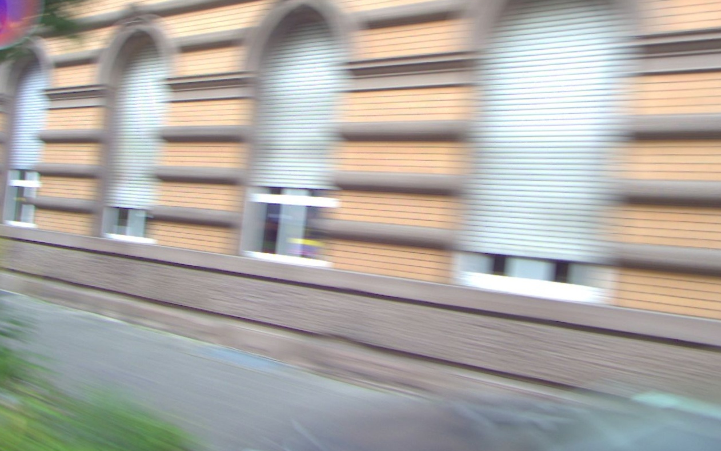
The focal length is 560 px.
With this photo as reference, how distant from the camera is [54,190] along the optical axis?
9.85 m

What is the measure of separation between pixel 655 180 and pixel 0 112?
11529 millimetres

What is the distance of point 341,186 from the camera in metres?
6.92

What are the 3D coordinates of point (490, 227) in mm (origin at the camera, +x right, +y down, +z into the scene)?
(1439, 26, 6381)

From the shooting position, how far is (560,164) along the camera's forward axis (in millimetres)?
6093

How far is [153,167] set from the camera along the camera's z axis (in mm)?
8504

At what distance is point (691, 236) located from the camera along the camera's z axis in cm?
518

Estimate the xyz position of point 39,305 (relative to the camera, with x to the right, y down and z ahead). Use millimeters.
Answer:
(-5364, 1278, 9080)

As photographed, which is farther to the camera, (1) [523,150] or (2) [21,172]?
(2) [21,172]

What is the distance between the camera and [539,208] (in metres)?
6.16

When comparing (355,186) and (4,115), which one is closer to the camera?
(355,186)

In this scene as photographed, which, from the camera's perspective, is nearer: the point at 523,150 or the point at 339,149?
the point at 523,150

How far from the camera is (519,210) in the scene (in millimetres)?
6267

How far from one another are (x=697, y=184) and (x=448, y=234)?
2284 millimetres

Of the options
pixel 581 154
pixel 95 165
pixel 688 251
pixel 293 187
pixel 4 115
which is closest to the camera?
pixel 688 251

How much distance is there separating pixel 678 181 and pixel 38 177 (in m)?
10.0

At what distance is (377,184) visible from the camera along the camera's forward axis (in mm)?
6636

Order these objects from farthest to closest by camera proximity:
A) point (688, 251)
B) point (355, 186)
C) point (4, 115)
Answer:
point (4, 115), point (355, 186), point (688, 251)

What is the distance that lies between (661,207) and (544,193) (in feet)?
3.77

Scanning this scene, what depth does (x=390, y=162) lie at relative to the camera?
21.9ft

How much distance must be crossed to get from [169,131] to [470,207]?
4682 millimetres

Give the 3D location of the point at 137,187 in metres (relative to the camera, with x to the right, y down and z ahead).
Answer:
(-3.73, -0.60, 9.28)

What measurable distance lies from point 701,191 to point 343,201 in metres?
3.66
